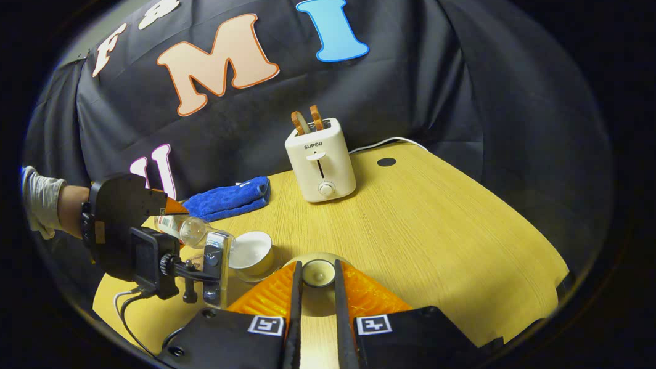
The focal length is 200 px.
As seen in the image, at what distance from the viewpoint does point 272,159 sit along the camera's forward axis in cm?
66.8

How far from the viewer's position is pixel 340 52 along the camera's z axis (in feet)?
1.535

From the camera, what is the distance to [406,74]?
1.589 feet

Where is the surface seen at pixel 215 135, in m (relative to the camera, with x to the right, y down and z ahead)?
(-0.401, -0.197, 0.603)

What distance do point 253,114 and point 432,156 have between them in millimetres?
570

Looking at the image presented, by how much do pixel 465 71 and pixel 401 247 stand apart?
67.0 cm

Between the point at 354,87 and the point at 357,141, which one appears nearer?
the point at 354,87

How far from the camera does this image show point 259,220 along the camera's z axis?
0.436 metres

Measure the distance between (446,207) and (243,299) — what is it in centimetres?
33.9

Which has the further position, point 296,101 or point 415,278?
point 296,101

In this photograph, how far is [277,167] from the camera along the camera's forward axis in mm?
685

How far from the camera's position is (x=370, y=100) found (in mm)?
543

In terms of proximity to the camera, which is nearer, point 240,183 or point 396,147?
point 396,147

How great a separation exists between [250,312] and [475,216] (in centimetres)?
33.7

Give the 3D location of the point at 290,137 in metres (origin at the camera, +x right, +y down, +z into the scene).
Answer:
(-0.085, -0.121, 0.432)

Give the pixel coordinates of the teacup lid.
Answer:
[317, 272]

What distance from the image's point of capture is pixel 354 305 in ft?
0.280

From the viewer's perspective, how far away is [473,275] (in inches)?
6.68
